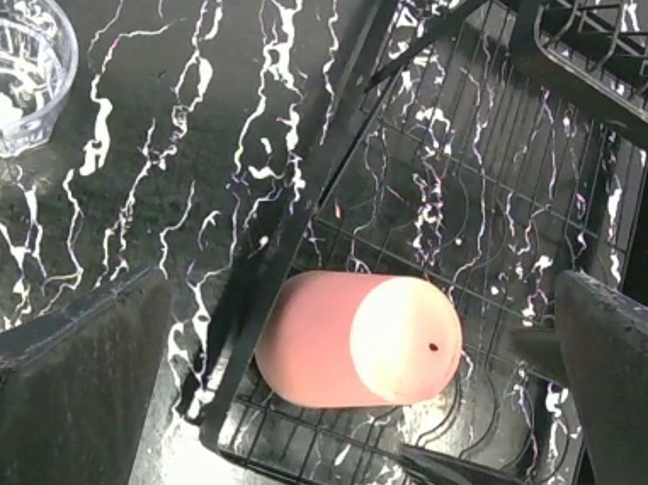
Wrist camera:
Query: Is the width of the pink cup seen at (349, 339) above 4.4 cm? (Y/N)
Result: Y
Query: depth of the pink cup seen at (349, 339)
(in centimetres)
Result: 30.9 cm
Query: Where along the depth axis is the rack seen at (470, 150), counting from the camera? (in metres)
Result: 0.540 m
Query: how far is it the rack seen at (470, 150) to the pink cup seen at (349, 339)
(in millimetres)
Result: 269 mm
